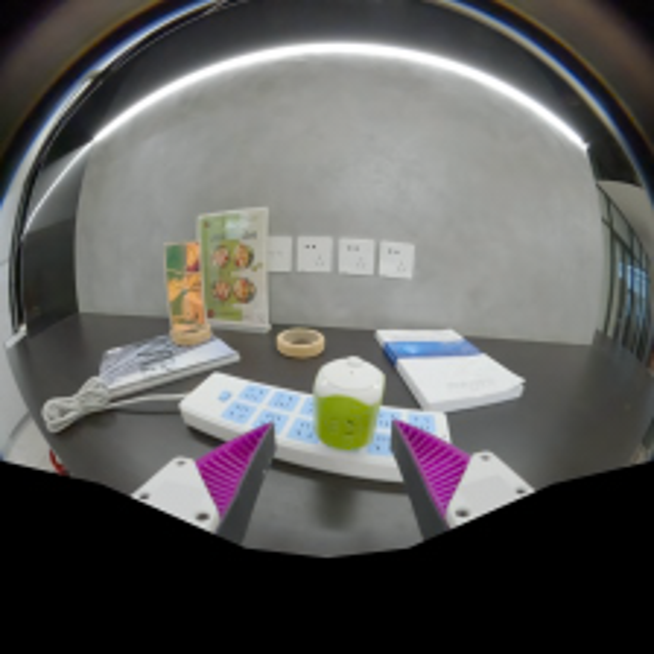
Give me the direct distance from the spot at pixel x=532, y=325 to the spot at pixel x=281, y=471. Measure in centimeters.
~81.2 cm
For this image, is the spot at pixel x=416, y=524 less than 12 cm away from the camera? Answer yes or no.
no
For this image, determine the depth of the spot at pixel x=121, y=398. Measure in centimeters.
~30.6 cm
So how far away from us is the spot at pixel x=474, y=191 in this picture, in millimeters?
~526 mm
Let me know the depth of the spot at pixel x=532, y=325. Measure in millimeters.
~613 mm
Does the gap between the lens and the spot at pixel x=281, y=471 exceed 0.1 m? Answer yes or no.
yes
